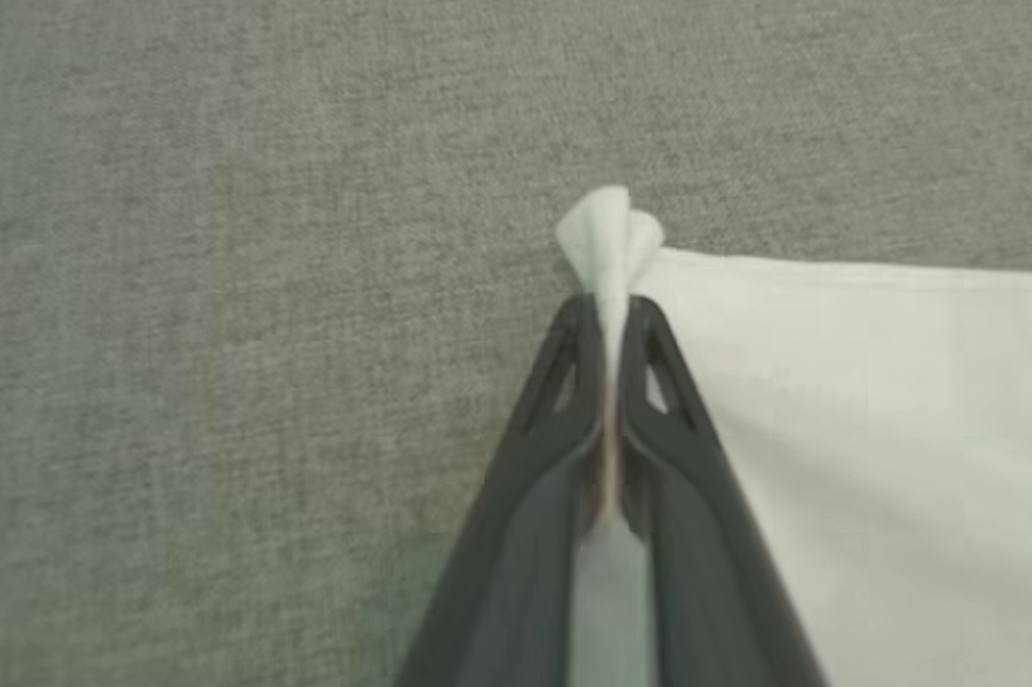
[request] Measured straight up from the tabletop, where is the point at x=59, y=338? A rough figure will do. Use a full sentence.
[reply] The point at x=59, y=338 is 0 millimeters above the tabletop.
